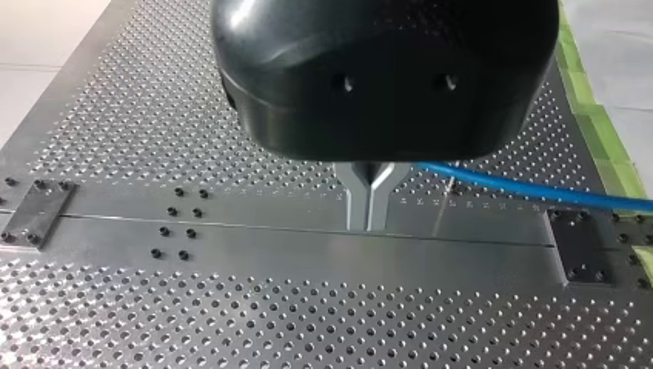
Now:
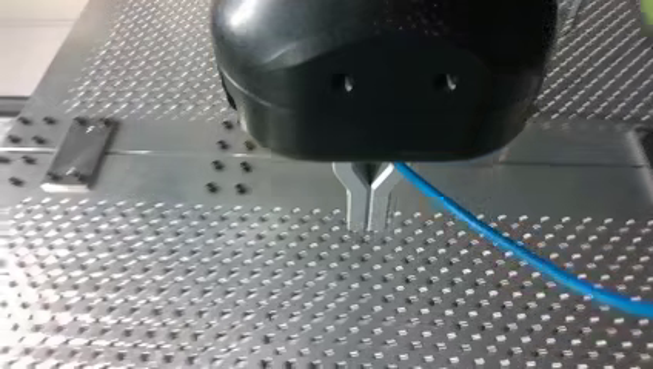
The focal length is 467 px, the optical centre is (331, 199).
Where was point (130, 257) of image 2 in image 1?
[70, 320]
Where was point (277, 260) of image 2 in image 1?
[211, 327]
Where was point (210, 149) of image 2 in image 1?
[160, 216]
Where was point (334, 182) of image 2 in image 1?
[273, 251]
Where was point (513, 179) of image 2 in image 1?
[437, 254]
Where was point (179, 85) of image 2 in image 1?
[139, 151]
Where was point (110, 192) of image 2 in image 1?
[59, 255]
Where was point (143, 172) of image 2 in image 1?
[94, 236]
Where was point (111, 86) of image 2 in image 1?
[75, 150]
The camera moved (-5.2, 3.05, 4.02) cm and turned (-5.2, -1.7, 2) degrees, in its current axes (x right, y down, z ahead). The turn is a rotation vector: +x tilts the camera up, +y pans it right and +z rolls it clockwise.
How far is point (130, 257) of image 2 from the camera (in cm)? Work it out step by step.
In image 1: (70, 320)
Lens distortion: small
Without the rotation = (70, 320) rotated by (5.2, 1.7, -2) degrees = (96, 283)
Disparity in x = 96 - 130 = -34 px
Pixels from centre = 96 - 331 = -235 px
Depth = (focal length * move right - pixels from centre * move ahead) / disparity = (467 * (-5.2) - (-235) * 4.02) / (-34) = (-2428.4 - (-944.7)) / (-34) = -1483.7 / (-34) = 43.6 cm
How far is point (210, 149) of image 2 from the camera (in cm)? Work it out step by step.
In image 1: (160, 216)
Lens distortion: small
Without the rotation = (160, 216) rotated by (5.2, 1.7, -2) degrees = (175, 179)
Disparity in x = 175 - 210 = -35 px
Pixels from centre = 175 - 331 = -156 px
Depth = (focal length * move right - pixels from centre * move ahead) / disparity = (467 * (-5.2) - (-156) * 4.02) / (-35) = (-2428.4 - (-627.12)) / (-35) = -1801.28 / (-35) = 51.5 cm
